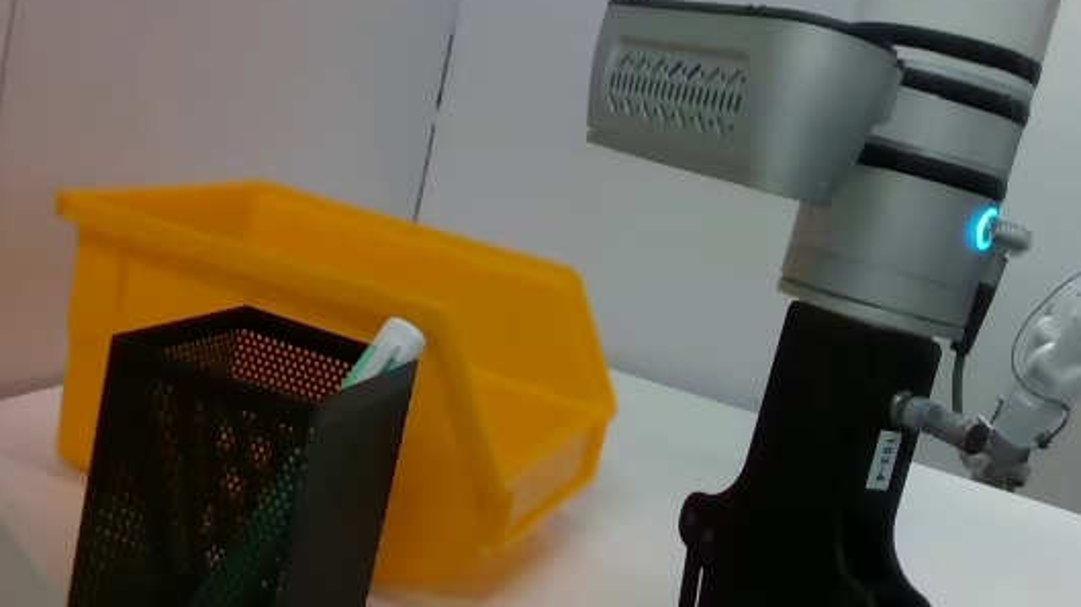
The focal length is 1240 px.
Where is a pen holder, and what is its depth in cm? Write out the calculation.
Position in the image: (227, 542)
Endpoints: (89, 478), (378, 541)
Apparent size = sqrt((378 - 89)^2 + (541 - 478)^2) = 296 px
Physical size ≈ 9.6 cm
Depth = focal length * physical size / apparent size = 1240 * 9.6 / 296 = 40.2 cm
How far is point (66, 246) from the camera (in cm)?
62.6
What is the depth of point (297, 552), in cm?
38.1
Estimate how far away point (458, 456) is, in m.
0.477
